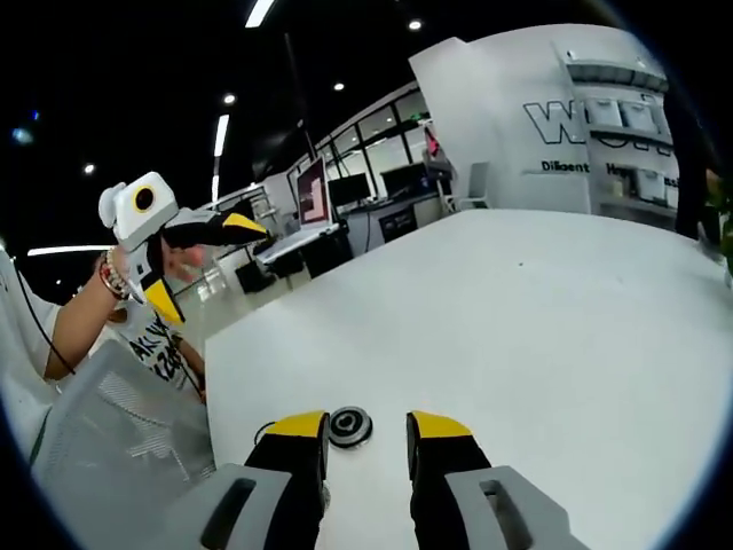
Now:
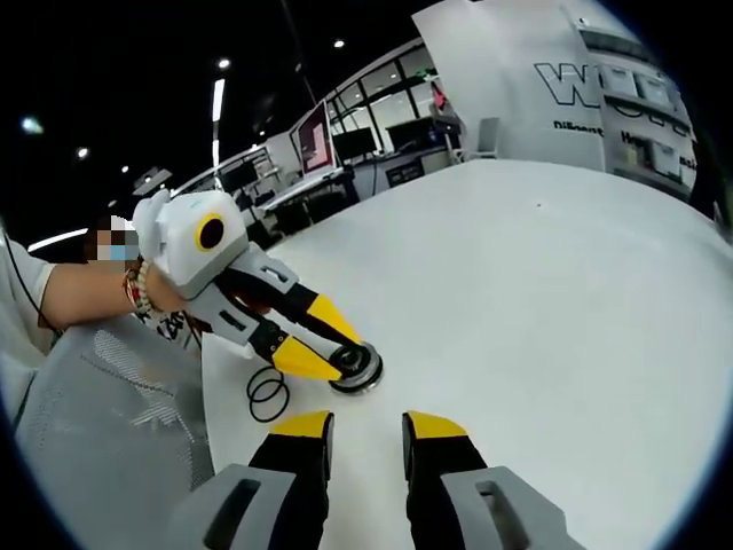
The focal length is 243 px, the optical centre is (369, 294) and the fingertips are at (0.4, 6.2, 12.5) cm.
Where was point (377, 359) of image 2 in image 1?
[368, 420]
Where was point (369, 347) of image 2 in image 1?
[361, 412]
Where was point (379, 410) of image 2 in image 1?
[370, 461]
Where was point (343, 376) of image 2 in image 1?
[338, 435]
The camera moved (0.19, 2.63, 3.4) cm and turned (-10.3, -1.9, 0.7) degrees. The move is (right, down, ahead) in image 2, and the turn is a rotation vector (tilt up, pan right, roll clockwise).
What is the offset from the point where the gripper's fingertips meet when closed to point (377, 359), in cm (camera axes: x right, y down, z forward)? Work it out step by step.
In image 1: (368, 420)
Lens distortion: too large to triangulate
Depth by eye ≈ 17.5 cm
Right of the camera = (x - centre x) * depth / focal length = (377 - 369) * 17.5 / 243 = 0.6 cm
Down from the camera = (y - centre y) * depth / focal length = (359 - 294) * 17.5 / 243 = 4.7 cm
From the fingertips = (right, down, depth) - fingertips = (0.6, 4.7, 17.5) - (0.4, 6.2, 12.5) = (0.2, -1.5, 5.0) cm
Between the fingers? no
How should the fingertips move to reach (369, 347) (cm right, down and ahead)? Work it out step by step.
In image 1: (361, 412)
Lens distortion: too large to triangulate
Depth by eye ≈ 18.3 cm
Right of the camera = (x - centre x) * depth / focal length = (369 - 369) * 18.3 / 243 = 0.0 cm
Down from the camera = (y - centre y) * depth / focal length = (347 - 294) * 18.3 / 243 = 4.0 cm
From the fingertips = (right, down, depth) - fingertips = (0.0, 4.0, 18.3) - (0.4, 6.2, 12.5) = (-0.4, -2.2, 5.8) cm
Between the fingers? no
